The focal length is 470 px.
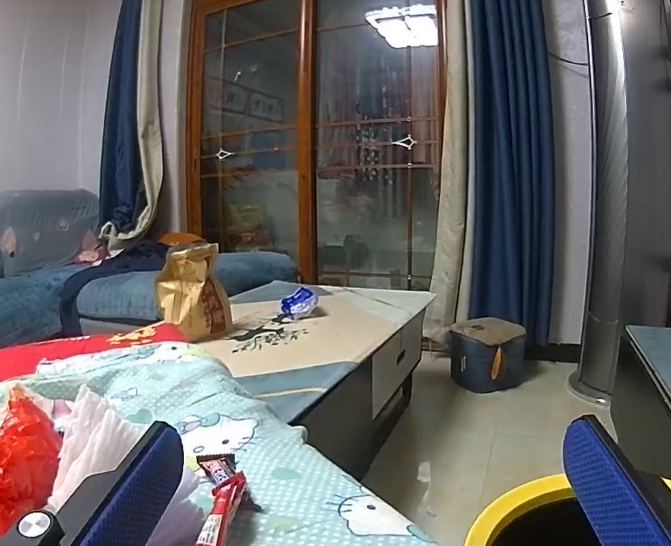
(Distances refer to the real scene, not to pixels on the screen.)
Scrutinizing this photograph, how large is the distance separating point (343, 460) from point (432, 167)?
181.4 cm

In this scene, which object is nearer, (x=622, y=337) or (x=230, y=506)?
(x=230, y=506)

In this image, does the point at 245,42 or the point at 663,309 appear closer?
the point at 663,309

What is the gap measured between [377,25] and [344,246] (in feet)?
4.36

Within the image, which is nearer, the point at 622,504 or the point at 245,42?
the point at 622,504

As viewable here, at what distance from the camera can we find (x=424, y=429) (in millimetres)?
1556

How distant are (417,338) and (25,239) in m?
2.44

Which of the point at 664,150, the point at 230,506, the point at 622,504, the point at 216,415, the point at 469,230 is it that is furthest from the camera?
the point at 469,230

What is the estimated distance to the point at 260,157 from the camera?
281.2 centimetres

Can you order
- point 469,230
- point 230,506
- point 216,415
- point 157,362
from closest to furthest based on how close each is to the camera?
point 230,506 < point 216,415 < point 157,362 < point 469,230

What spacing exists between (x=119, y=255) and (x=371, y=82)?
67.54 inches

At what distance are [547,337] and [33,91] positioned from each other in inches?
145.53

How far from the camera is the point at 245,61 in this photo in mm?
2732

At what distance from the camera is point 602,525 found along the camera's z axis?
0.08 metres

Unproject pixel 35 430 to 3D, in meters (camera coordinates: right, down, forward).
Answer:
(-0.195, 0.096, 0.244)

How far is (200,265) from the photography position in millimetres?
1192

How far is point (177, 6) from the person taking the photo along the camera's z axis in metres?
2.71

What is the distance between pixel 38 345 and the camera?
67.8 centimetres

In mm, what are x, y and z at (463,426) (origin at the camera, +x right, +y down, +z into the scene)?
(450, 541, 1547)

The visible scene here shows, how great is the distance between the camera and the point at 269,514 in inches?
11.67

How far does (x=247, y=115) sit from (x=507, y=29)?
1634 mm

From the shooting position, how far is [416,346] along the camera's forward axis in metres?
1.70

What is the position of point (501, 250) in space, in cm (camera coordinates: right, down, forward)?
(74.4, -10.7, 202.1)
